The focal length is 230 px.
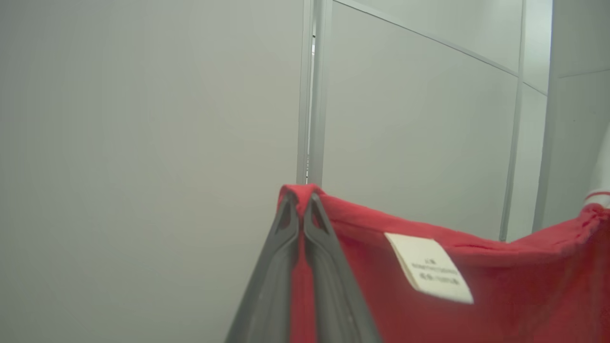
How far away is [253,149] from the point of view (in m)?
0.502

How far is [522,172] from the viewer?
3.228 ft

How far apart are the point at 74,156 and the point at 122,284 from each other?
0.771 ft

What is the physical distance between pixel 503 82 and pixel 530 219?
588 millimetres

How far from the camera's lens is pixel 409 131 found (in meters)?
0.707

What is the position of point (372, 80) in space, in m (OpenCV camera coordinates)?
(0.183, -0.231, 0.632)

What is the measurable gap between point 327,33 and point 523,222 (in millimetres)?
1125

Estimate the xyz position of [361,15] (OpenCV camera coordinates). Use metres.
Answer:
(0.150, -0.397, 0.607)

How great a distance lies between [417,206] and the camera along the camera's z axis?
2.448ft

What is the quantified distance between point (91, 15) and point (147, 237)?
38.0cm

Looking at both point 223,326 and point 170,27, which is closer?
point 170,27

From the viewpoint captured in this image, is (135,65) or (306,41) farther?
(306,41)

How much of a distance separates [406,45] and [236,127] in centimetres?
54.8

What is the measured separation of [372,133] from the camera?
646 mm

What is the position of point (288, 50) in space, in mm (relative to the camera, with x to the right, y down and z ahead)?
(-35, -256, 518)

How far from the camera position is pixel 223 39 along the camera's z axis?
1.487ft

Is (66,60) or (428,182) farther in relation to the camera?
(428,182)

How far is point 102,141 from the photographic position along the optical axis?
1.245 ft

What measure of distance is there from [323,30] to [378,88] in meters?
0.213

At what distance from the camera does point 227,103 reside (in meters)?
0.468

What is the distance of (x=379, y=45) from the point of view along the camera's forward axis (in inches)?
24.97

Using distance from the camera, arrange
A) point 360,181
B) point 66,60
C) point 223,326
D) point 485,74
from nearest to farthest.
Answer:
point 66,60 → point 223,326 → point 360,181 → point 485,74

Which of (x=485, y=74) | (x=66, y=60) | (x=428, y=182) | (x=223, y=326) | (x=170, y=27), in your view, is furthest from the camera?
(x=485, y=74)
